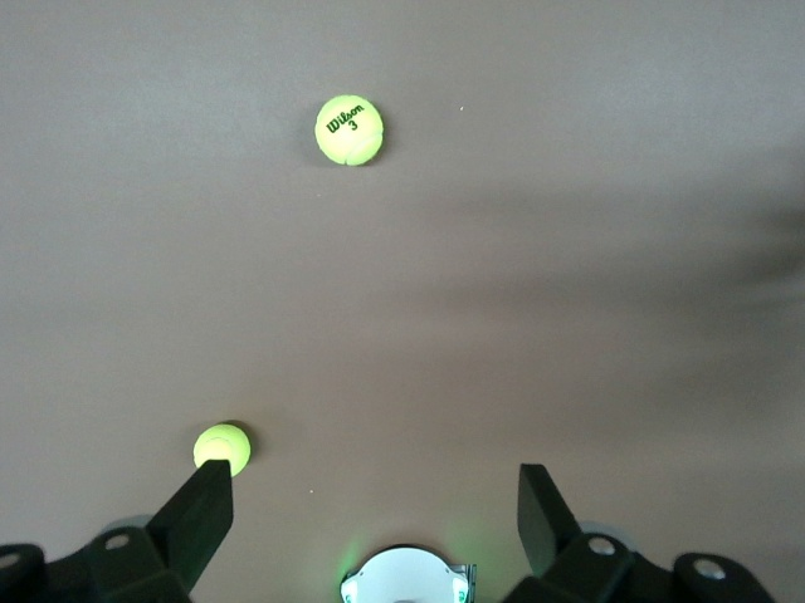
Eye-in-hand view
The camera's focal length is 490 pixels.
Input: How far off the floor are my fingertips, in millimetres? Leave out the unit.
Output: 428
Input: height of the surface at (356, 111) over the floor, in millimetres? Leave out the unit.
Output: 57
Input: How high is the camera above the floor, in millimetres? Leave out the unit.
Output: 565
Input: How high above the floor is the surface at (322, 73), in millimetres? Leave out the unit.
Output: 0
